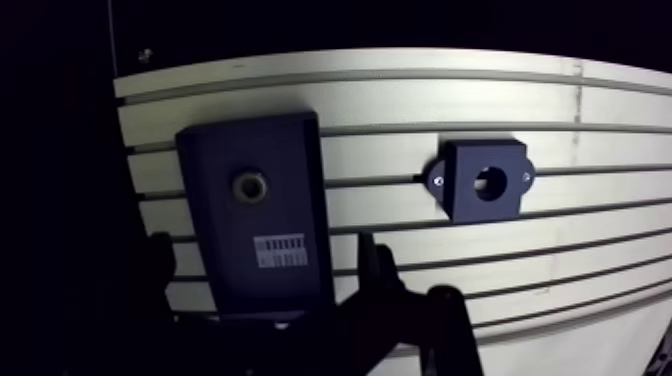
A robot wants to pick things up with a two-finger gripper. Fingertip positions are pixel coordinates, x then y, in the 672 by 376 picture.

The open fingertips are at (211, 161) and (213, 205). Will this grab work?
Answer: No

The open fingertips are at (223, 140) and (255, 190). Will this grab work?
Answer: No

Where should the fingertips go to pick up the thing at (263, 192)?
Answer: [[248, 151], [252, 220]]

